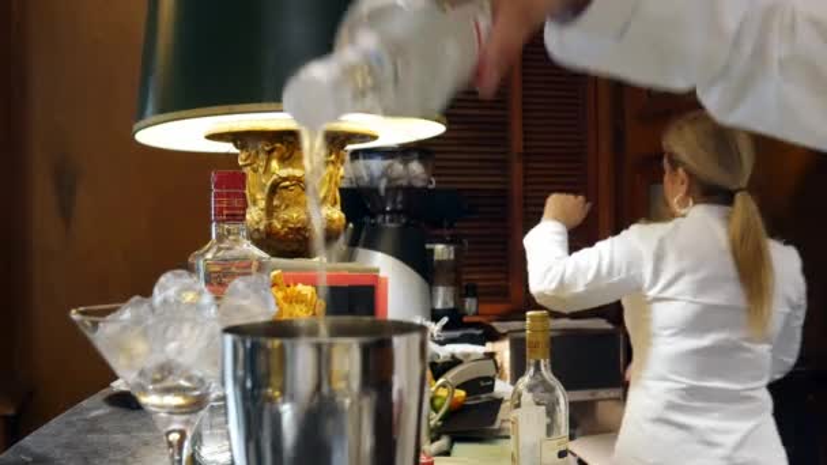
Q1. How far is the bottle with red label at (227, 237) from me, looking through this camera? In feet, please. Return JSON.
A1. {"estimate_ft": 6.3}

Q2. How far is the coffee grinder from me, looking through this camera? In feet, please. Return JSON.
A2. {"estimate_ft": 9.1}

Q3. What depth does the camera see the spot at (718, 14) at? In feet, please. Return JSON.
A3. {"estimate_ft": 5.7}

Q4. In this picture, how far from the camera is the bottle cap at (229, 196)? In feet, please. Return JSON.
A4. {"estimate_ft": 6.4}

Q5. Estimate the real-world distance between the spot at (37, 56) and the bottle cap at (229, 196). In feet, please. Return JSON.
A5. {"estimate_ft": 4.2}

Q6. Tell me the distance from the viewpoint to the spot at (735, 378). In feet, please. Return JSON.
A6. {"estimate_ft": 9.0}

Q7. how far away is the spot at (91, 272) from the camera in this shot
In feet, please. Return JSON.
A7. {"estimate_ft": 10.1}

